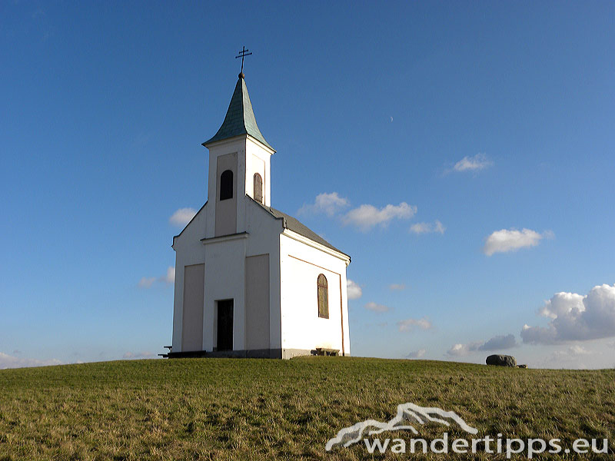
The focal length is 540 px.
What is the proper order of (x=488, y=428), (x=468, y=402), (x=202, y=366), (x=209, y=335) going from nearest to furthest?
(x=488, y=428), (x=468, y=402), (x=202, y=366), (x=209, y=335)

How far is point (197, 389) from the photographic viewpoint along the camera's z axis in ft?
53.6

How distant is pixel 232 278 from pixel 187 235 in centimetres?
420

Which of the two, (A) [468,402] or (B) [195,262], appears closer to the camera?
(A) [468,402]

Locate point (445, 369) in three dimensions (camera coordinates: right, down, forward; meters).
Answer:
(5.31, 5.34, 20.94)

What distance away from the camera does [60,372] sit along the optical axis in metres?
21.9

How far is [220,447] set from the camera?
1095 cm

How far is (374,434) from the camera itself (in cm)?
1109

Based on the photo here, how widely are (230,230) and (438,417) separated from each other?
1806 cm

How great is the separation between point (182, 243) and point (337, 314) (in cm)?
962

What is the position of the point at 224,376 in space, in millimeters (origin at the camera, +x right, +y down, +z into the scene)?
(-2880, 5056, 18797)

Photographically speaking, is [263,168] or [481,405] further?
[263,168]

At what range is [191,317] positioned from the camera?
27.8 meters

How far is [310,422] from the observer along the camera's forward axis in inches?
472

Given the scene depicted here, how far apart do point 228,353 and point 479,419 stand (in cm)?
1632

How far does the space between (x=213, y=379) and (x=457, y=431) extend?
975cm

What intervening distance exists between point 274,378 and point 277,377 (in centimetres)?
18

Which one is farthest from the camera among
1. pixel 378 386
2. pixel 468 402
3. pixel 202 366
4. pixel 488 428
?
pixel 202 366

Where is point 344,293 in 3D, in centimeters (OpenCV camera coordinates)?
(224, 376, 3266)

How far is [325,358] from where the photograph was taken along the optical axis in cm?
2486

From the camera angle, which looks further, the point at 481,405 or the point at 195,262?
the point at 195,262

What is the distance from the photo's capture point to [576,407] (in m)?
12.1

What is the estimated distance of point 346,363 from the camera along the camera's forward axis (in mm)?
22219
